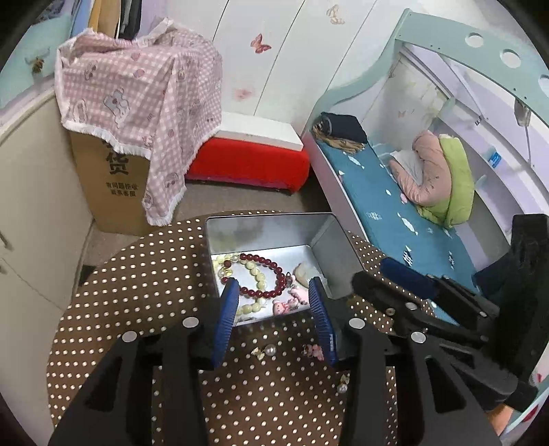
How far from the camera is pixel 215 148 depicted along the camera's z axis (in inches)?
41.32

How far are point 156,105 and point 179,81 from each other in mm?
98

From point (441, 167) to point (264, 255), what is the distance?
1406mm

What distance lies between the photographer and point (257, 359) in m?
0.17

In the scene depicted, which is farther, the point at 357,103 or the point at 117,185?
the point at 357,103

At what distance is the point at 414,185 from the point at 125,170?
159.2cm

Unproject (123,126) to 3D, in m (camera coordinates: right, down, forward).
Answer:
(-0.428, -0.292, 0.432)

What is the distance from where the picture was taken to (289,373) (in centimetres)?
17.4

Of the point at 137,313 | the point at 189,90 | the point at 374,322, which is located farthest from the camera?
the point at 189,90

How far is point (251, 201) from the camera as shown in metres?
1.33

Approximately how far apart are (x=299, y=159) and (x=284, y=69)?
60.4 cm

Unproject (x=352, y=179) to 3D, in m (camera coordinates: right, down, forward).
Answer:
(0.411, -0.271, 1.065)

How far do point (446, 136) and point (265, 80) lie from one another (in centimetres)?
130.4

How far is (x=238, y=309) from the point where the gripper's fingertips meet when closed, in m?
0.09

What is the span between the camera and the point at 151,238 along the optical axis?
213 millimetres

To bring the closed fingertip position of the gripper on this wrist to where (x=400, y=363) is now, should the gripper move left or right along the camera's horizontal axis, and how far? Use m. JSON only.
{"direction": "right", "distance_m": 0.050}

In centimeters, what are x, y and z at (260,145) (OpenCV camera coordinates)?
(-8.3, -47.2, 111.9)

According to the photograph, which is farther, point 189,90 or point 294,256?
point 189,90

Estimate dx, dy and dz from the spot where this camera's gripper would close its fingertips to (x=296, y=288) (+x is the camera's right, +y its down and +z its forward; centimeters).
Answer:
(2.4, 3.1, 10.1)

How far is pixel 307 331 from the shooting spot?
20.9cm

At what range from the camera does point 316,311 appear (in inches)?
3.83

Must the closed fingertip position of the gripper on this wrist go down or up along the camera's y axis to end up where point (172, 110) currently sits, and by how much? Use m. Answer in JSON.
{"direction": "up", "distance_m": 0.365}

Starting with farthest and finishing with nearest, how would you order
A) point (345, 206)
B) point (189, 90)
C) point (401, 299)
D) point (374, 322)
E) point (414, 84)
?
point (414, 84)
point (345, 206)
point (189, 90)
point (374, 322)
point (401, 299)

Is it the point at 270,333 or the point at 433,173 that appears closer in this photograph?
the point at 270,333

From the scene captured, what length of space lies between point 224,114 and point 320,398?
1.39m

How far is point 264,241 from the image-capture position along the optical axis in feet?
0.77

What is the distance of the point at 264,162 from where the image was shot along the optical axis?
1191 mm
